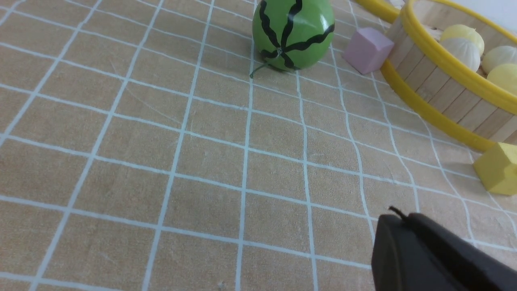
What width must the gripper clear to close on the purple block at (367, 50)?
It's about 4.6 centimetres across.
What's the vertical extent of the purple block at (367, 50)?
It stands 3.6 centimetres high.
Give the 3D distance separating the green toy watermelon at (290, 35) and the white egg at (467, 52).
The distance is about 22.5 centimetres.
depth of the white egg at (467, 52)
40.5 centimetres or so.
